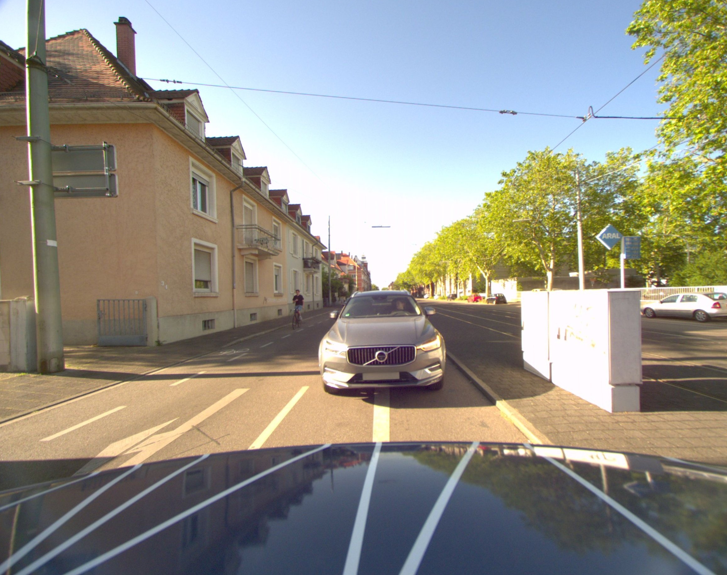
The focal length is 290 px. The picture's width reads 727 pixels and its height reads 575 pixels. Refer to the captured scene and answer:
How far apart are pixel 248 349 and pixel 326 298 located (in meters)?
29.1

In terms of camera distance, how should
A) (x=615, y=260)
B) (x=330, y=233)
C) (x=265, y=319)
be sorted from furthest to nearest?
(x=615, y=260) > (x=330, y=233) > (x=265, y=319)

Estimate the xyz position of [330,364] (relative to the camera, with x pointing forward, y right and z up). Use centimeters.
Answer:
(418, -46, -113)

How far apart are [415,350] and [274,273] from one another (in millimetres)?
17599

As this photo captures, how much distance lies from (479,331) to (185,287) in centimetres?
1137

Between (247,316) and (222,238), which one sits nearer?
(222,238)

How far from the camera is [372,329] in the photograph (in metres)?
4.80

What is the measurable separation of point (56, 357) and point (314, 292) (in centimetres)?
2452

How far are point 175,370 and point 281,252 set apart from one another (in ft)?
47.6

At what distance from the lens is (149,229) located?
9.69 metres

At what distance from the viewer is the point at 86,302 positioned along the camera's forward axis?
32.1 ft

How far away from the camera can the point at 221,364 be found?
25.3 ft

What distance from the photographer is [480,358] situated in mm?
6527

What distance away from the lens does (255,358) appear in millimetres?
8296

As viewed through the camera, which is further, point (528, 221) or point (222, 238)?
point (528, 221)

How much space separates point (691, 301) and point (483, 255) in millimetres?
28358

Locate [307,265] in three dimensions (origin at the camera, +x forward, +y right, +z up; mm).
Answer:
(27962, -5264, 2024)

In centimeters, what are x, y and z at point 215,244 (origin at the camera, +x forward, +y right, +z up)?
(1301, -641, 186)

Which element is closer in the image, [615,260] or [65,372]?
[65,372]

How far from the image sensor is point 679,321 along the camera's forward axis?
14143 mm

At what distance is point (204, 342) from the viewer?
36.1 feet

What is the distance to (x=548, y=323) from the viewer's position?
13.8ft

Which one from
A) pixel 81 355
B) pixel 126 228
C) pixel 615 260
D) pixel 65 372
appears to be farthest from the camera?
pixel 615 260
